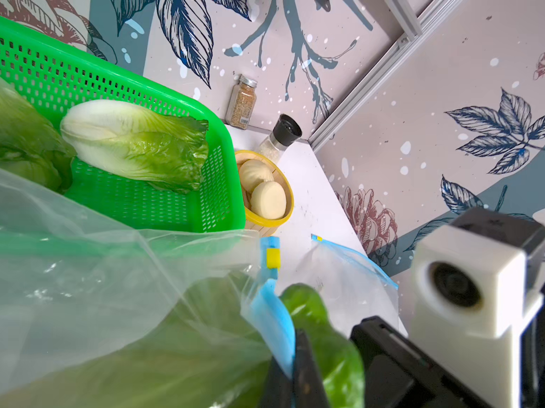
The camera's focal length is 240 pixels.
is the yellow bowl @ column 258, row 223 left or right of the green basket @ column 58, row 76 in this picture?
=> Right
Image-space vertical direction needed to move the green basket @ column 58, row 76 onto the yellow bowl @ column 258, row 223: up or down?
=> Down
